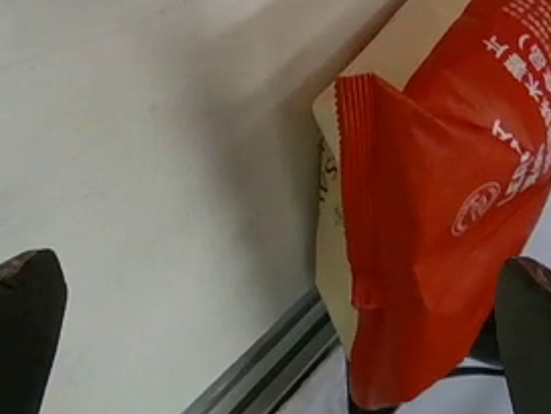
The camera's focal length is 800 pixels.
distance camera the spot at <144, 21>
~272mm
distance camera the spot at <364, 229>
~295mm
distance camera the spot at <204, 118>
~309mm
distance camera the spot at <241, 350>
~366mm
distance camera the spot at <350, 5>
~377mm
